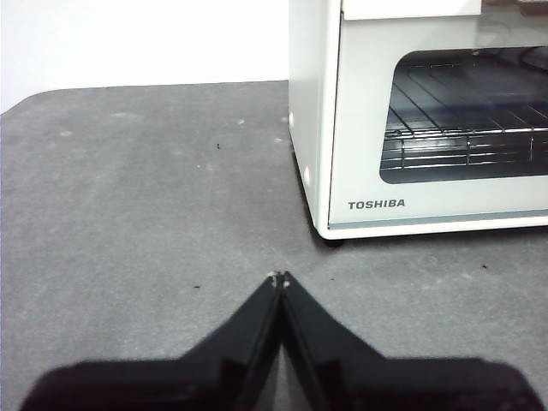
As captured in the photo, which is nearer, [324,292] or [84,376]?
[84,376]

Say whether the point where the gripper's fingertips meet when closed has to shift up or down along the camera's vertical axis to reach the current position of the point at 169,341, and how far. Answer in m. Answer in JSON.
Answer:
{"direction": "down", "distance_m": 0.057}

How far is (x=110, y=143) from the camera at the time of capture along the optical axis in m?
0.493

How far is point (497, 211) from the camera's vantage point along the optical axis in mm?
292

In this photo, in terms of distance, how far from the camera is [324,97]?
234mm

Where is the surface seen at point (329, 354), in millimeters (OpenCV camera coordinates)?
(10, 30, 79)

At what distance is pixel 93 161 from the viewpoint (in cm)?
45.3

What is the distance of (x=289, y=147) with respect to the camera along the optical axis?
471mm

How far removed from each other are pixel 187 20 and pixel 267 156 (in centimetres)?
33.8

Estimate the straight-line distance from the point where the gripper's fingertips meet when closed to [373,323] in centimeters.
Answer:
15.5

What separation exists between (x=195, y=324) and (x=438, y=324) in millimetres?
160

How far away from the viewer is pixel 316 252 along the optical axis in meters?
0.316

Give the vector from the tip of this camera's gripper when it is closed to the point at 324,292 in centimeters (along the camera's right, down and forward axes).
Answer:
(3.1, 3.3, 15.7)

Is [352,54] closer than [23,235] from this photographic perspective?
Yes

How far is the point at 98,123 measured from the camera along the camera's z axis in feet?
1.806

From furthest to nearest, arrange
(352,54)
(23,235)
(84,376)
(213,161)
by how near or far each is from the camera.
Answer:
(213,161)
(23,235)
(352,54)
(84,376)

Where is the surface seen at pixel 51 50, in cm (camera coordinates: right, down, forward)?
(-38.4, -26.2, 65.5)

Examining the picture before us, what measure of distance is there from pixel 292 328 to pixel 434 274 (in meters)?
0.229

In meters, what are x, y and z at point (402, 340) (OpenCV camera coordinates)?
(0.077, 0.085, 0.246)

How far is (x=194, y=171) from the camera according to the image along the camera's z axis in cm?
42.8

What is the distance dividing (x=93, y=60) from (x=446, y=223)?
25.28 inches

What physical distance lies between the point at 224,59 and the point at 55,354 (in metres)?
0.560

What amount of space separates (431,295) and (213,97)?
1.581 feet

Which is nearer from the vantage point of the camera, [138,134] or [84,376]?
[84,376]

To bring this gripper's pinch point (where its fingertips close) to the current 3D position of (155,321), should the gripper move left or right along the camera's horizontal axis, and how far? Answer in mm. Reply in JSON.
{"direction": "left", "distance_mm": 85}

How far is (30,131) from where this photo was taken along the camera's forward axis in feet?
1.738

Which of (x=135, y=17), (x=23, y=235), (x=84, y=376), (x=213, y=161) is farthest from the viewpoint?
(x=135, y=17)
